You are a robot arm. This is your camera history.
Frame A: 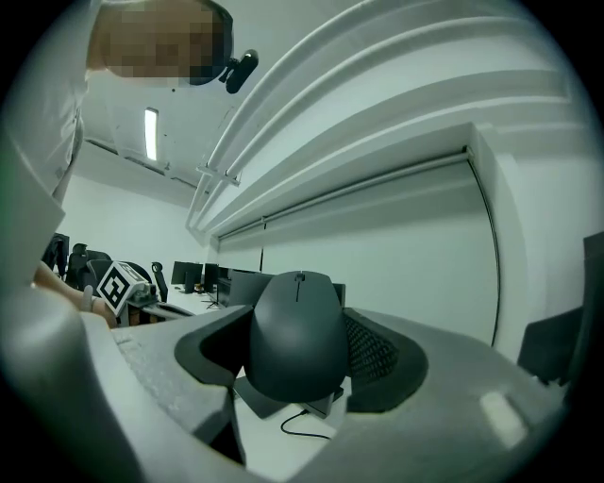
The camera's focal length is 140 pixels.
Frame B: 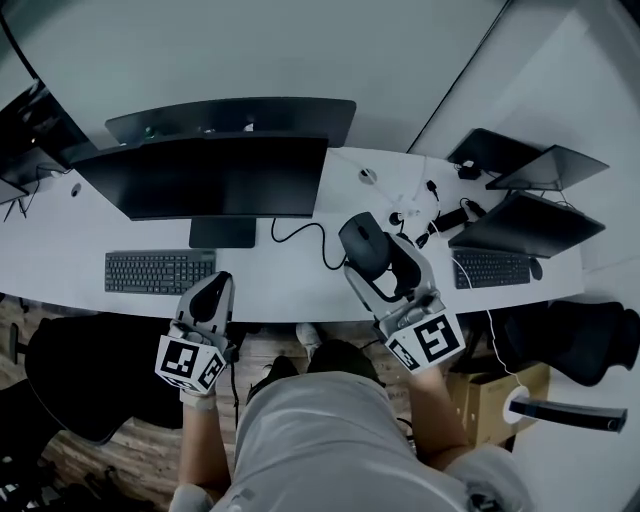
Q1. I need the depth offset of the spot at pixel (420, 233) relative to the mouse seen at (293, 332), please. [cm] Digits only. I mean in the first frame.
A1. 46.7

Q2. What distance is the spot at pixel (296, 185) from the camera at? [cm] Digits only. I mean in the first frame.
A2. 94.8

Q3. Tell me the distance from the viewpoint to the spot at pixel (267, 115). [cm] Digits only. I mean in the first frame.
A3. 152.2

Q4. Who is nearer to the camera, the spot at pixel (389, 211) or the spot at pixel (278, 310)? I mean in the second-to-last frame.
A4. spot at pixel (278, 310)

